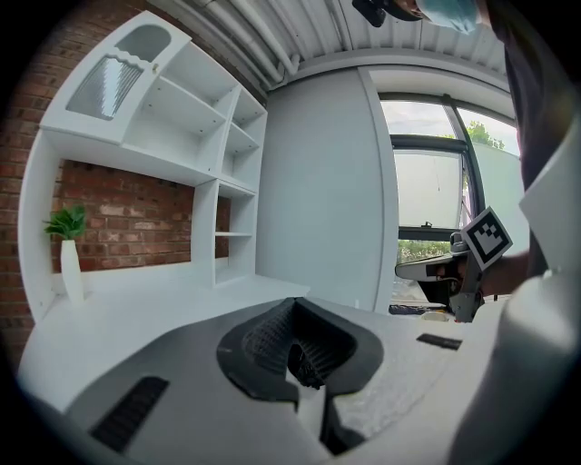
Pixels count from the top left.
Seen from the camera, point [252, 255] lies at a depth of 82 cm.
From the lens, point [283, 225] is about 111 cm away.
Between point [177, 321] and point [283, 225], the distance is 92 cm.
